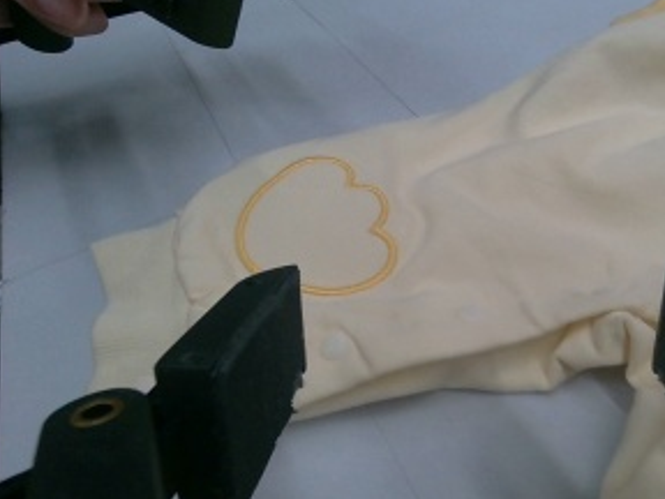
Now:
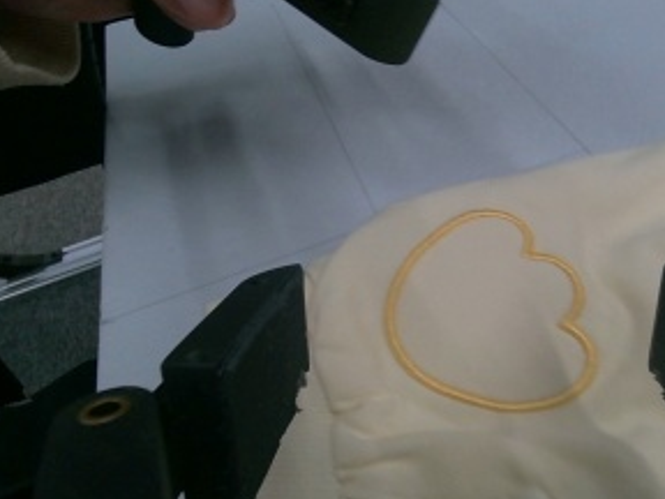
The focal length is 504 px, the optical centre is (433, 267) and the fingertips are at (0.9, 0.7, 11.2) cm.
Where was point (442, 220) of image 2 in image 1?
[281, 167]
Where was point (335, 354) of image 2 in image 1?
[192, 262]
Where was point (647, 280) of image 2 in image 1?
[439, 195]
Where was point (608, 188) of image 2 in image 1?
[422, 138]
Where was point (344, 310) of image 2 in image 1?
[201, 234]
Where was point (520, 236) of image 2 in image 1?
[344, 173]
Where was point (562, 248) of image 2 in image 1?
[376, 179]
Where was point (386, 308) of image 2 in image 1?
[237, 232]
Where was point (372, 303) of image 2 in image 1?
[224, 228]
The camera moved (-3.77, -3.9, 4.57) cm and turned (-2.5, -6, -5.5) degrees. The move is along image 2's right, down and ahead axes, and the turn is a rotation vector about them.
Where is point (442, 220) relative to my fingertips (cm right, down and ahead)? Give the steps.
Same point in image 1: (281, 167)
Lens distortion: small
With the camera's turn undone = (281, 167) rotated by (2.5, 6, 5.5) degrees = (347, 135)
Shift in x = 347 − 442 = -95 px
Pixels from centre = 347 − 433 = -86 px
Depth = (focal length × move right − pixels from centre × move ahead) ÷ shift = (504 × (-3.77) − (-86) × 4.57) ÷ (-95) = (-1900.08 − (-393.02)) ÷ (-95) = -1507.06 ÷ (-95) = 15.9 cm
Right of the camera = (x − centre x) × depth ÷ focal length = (442 − 433) × 15.9 ÷ 504 = 0.3 cm
Down from the camera = (y − centre y) × depth ÷ focal length = (220 − 267) × 15.9 ÷ 504 = -1.5 cm
Offset = (right, down, depth) − fingertips = (0.3, -1.5, 15.9) − (0.9, 0.7, 11.2) = (-0.6, -2.2, 4.7) cm
Would the fingertips close on that exact spot? no
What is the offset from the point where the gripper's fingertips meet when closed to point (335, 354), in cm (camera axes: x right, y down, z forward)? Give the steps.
Same point in image 1: (192, 262)
Lens distortion: small
With the camera's turn undone = (192, 262) rotated by (2.5, 6, 5.5) degrees = (256, 221)
Shift in y = 221 − 354 = -133 px
Pixels from centre = 221 − 267 = -46 px
Depth = (focal length × move down − pixels from centre × move ahead) ÷ shift = (504 × (-3.9) − (-46) × 4.57) ÷ (-133) = (-1965.6 − (-210.22)) ÷ (-133) = -1755.38 ÷ (-133) = 13.2 cm
Right of the camera = (x − centre x) × depth ÷ focal length = (335 − 433) × 13.2 ÷ 504 = -2.6 cm
Down from the camera = (y − centre y) × depth ÷ focal length = (354 − 267) × 13.2 ÷ 504 = 2.3 cm
Offset = (right, down, depth) − fingertips = (-2.6, 2.3, 13.2) − (0.9, 0.7, 11.2) = (-3.5, 1.6, 2.0) cm
Would the fingertips close on that exact spot? no
